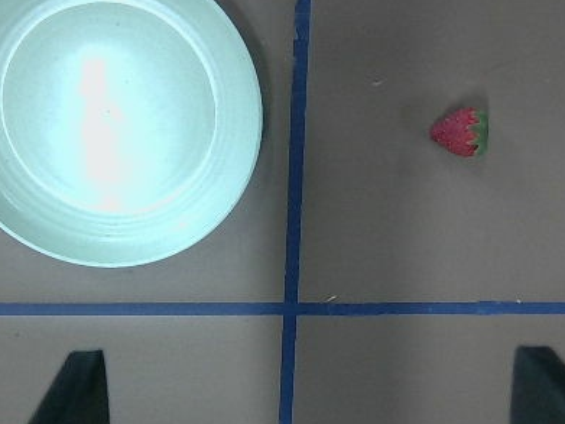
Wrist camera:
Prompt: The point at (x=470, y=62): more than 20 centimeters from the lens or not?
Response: yes

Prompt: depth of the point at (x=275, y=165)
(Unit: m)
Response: 0.453 meters

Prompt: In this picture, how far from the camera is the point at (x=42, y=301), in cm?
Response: 47.7 centimeters

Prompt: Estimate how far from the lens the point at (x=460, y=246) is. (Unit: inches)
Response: 19.0 inches

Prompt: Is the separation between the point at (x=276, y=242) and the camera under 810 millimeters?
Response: yes

